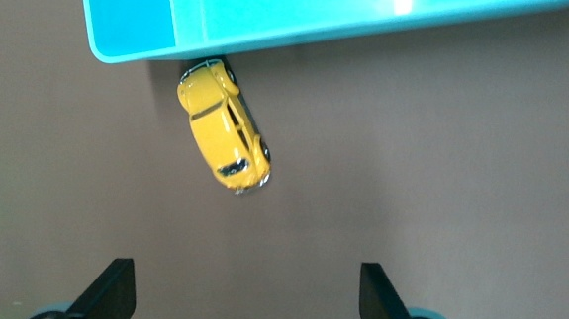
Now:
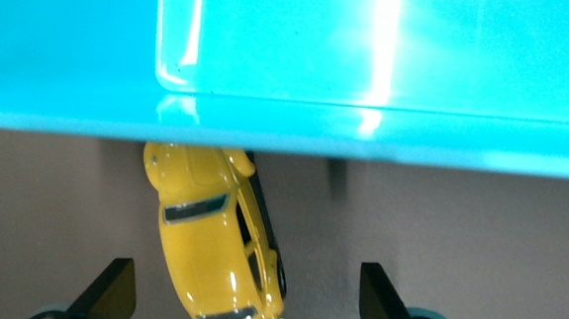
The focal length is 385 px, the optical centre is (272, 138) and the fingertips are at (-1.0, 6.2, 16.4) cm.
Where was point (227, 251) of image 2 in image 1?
[225, 129]
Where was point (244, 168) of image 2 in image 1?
[232, 89]
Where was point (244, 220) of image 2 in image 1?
[233, 113]
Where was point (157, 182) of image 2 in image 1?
[186, 105]
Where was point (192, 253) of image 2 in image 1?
[207, 132]
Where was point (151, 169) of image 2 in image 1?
[182, 98]
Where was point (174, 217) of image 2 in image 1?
[197, 117]
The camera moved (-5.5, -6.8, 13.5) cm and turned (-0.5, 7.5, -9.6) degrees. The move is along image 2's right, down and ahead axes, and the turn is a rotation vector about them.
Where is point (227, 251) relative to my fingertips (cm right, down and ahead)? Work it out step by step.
In image 1: (225, 129)
Lens distortion: small
With the camera's turn undone = (225, 129) rotated by (0.5, -7.5, 9.6) degrees = (175, 113)
Shift in y = 113 - 251 = -138 px
Pixels from centre = 113 - 138 = -25 px
Depth = (focal length * move down - pixels from centre * move ahead) / shift = (385 * (-6.8) - (-25) * 13.5) / (-138) = (-2618 - (-337.5)) / (-138) = -2280.5 / (-138) = 16.5 cm
Right of the camera = (x - centre x) * depth / focal length = (227 - 272) * 16.5 / 385 = -1.9 cm
Down from the camera = (y - centre y) * depth / focal length = (251 - 138) * 16.5 / 385 = 4.8 cm
From the fingertips = (right, down, depth) - fingertips = (-1.9, 4.8, 16.5) - (-1.0, 6.2, 16.4) = (-0.9, -1.4, 0.1) cm
Between the fingers? maybe
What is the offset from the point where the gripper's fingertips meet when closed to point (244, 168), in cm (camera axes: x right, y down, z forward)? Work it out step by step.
In image 1: (232, 89)
Lens distortion: small
With the camera's turn undone = (232, 89) rotated by (0.5, -7.5, 9.6) degrees = (190, 74)
Shift in y = 74 - 168 = -94 px
Pixels from centre = 74 - 138 = -64 px
Depth = (focal length * move down - pixels from centre * move ahead) / shift = (385 * (-6.8) - (-64) * 13.5) / (-94) = (-2618 - (-864)) / (-94) = -1754 / (-94) = 18.7 cm
Right of the camera = (x - centre x) * depth / focal length = (244 - 272) * 18.7 / 385 = -1.4 cm
Down from the camera = (y - centre y) * depth / focal length = (168 - 138) * 18.7 / 385 = 1.5 cm
From the fingertips = (right, down, depth) - fingertips = (-1.4, 1.5, 18.7) - (-1.0, 6.2, 16.4) = (-0.4, -4.7, 2.3) cm
Between the fingers? no
